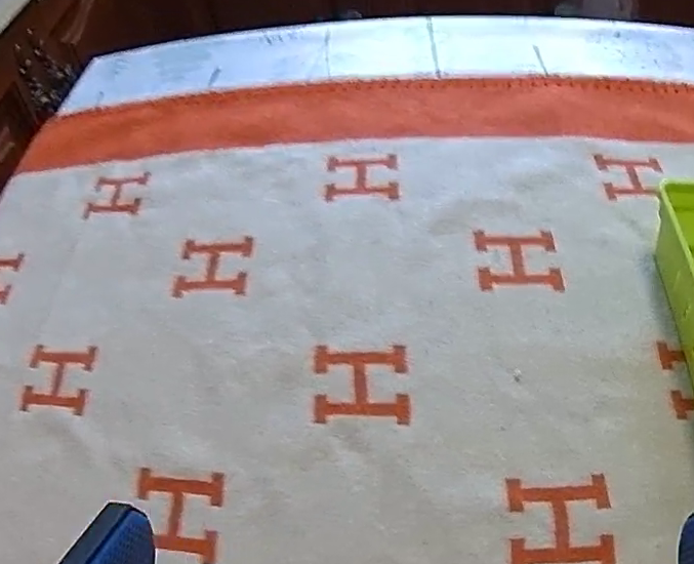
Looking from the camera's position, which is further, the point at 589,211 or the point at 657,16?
the point at 657,16

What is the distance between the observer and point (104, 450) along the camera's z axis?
30.0 centimetres

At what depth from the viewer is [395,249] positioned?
35.6 cm

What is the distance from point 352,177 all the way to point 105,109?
25.3 centimetres

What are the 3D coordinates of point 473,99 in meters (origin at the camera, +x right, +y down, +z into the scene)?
(0.089, -0.133, 0.438)

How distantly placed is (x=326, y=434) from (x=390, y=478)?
38 mm

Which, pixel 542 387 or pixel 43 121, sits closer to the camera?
pixel 542 387

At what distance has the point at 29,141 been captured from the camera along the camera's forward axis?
642mm

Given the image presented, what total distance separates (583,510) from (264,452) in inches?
5.85

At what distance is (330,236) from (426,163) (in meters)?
0.08

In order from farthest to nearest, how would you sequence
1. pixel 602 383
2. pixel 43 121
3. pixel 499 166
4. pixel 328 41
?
pixel 43 121
pixel 328 41
pixel 499 166
pixel 602 383

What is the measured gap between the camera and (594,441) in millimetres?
267

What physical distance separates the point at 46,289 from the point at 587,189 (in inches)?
13.76

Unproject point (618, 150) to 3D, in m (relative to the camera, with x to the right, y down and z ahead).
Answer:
(0.179, -0.091, 0.389)

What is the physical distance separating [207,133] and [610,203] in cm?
28.7

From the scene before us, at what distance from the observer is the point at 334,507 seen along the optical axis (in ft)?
0.87

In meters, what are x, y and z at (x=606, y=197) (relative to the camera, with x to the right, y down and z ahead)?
(0.158, -0.054, 0.363)

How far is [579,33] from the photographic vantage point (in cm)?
50.1

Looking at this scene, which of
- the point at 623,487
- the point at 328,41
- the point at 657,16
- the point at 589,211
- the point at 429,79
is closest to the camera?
the point at 623,487

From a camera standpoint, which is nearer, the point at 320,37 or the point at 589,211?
the point at 589,211

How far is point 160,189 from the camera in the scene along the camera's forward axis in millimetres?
423

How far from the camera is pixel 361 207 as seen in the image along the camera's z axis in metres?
0.38

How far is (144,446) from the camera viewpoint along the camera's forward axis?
0.981ft
